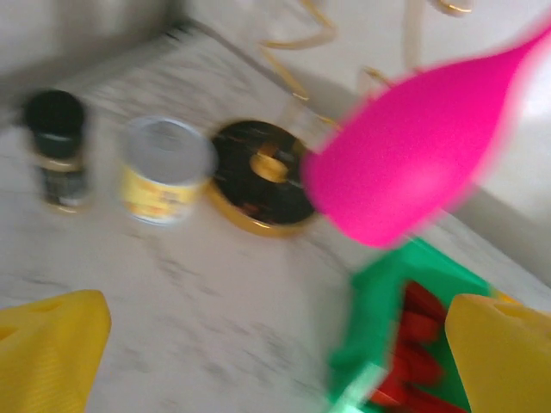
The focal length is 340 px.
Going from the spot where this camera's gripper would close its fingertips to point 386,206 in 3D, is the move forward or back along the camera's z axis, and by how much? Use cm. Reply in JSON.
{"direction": "forward", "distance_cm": 8.7}

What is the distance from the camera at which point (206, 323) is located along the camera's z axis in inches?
11.12

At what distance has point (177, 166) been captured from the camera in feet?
0.925

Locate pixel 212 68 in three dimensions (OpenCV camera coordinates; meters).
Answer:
(-0.087, -0.192, 0.472)

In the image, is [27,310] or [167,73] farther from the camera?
[167,73]

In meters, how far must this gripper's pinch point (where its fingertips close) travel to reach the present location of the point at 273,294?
0.234

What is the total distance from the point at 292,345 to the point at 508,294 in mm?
356

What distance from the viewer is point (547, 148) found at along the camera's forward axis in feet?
1.385

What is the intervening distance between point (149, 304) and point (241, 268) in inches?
3.51

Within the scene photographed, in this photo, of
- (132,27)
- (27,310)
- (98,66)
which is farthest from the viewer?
(132,27)

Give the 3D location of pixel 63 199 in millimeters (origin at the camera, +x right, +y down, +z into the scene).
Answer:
(-166, -5, 263)

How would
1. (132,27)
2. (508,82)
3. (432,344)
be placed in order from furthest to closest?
(132,27)
(432,344)
(508,82)

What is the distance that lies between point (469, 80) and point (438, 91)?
1.3 centimetres

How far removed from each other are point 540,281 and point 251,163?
494 millimetres

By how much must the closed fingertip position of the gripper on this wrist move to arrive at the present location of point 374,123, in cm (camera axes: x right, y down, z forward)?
(5.2, -7.3, 8.2)

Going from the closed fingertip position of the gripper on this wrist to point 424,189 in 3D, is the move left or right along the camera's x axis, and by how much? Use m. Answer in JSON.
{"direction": "right", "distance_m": 0.075}

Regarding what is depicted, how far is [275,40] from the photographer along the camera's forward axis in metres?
0.498

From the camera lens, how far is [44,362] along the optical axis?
0.231ft

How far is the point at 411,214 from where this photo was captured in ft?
0.598

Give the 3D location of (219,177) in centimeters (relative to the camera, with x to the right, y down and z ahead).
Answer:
(-5.6, -2.8, 34.6)

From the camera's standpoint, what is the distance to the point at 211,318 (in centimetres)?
28.6

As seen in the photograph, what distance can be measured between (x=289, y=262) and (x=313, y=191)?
156mm

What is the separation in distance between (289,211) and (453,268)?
0.568ft

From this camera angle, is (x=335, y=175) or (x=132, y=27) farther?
(x=132, y=27)

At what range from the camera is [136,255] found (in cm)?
28.8

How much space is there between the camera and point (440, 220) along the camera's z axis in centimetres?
50.0

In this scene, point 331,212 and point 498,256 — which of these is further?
point 498,256
